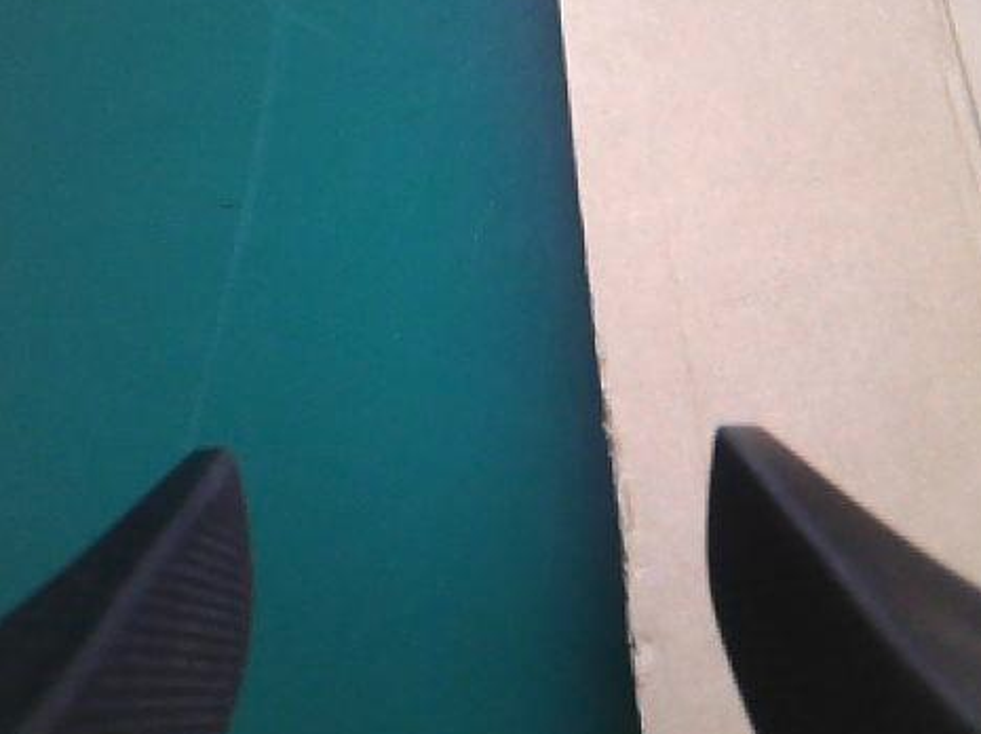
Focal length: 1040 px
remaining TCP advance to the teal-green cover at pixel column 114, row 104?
It's 0.227m.
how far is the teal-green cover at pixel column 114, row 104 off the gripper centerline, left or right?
My estimate is 0.110m to the left.
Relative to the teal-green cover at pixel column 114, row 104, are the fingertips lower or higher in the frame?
In the frame, the fingertips appear lower than the teal-green cover at pixel column 114, row 104.
